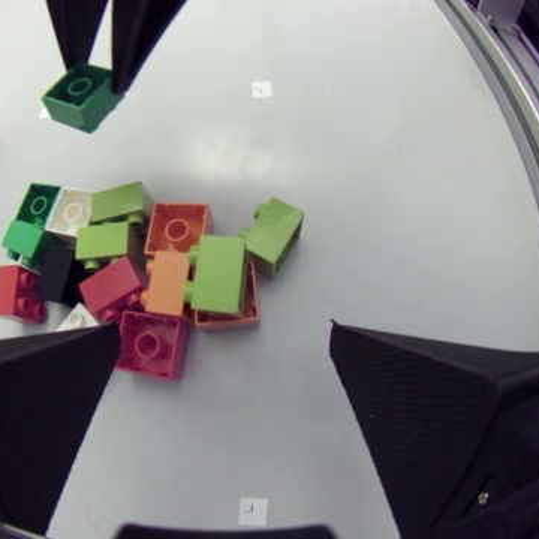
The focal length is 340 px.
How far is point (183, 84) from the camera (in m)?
0.254
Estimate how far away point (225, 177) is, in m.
0.216
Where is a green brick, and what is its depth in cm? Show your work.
Position in the image: (216, 289)
Edge pixels: (213, 311), (220, 237)
Apparent span = sqrt((220 - 213)**2 + (311 - 237)**2) = 74 px
True span ~ 3.1 cm
Distance from the camera = focal length * true span / apparent span = 340 * 3.1 / 74 = 14.2 cm
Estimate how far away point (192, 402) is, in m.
0.169
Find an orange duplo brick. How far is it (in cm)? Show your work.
Position in the image: (163, 297)
Edge pixels: (161, 313), (170, 252)
Apparent span = sqrt((170 - 161)**2 + (313 - 252)**2) = 62 px
True span ~ 3.0 cm
Distance from the camera = focal length * true span / apparent span = 340 * 3.0 / 62 = 16.5 cm
